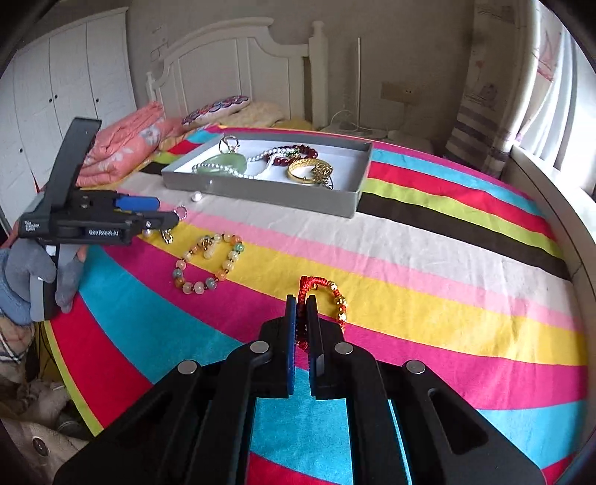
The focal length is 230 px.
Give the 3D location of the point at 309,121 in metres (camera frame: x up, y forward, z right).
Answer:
(0.650, 1.072, 0.050)

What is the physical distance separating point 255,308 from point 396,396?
0.12m

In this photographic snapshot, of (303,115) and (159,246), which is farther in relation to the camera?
(303,115)

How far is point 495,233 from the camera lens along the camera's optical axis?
21.2 cm

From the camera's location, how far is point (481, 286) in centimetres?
16.2

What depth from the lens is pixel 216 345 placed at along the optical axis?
0.14 m

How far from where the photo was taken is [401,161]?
0.35 metres

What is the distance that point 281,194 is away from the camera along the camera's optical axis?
24.4cm

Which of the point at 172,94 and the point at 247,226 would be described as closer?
the point at 247,226

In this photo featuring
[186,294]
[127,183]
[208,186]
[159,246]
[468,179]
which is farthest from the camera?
[127,183]

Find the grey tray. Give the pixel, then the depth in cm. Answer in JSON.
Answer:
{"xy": [261, 190], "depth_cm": 25.0}

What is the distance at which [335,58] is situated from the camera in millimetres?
814

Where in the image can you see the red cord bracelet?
(327,301)

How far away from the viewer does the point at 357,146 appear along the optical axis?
33.2cm

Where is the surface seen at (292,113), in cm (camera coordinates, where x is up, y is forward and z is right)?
(70.8, 107.5, -3.6)

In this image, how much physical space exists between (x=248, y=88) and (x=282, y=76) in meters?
0.23

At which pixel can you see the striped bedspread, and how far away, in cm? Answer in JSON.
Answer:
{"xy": [427, 262], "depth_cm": 18.9}

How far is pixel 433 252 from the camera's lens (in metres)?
0.20

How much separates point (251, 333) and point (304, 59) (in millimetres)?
1196

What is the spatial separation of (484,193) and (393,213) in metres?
0.21
